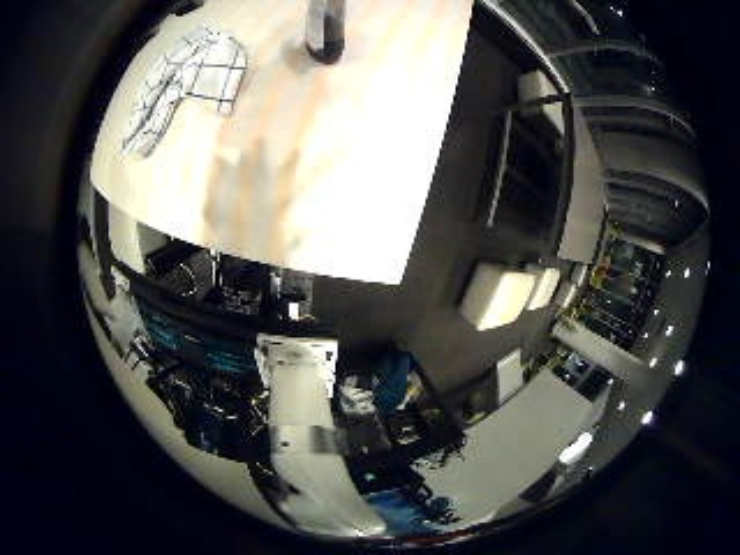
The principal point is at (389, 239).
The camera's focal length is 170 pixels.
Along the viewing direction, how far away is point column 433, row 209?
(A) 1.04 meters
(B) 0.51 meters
A
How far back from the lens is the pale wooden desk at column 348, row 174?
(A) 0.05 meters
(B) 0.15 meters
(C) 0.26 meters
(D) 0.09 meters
C
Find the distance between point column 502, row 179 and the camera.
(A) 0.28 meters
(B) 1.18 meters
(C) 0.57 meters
B
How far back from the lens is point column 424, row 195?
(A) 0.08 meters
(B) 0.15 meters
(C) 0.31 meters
C
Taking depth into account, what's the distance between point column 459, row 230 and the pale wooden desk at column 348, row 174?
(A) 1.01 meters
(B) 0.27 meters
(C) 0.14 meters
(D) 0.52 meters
A
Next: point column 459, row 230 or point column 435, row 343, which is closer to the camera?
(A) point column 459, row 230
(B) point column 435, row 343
A
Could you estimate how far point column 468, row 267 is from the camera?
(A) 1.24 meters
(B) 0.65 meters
A
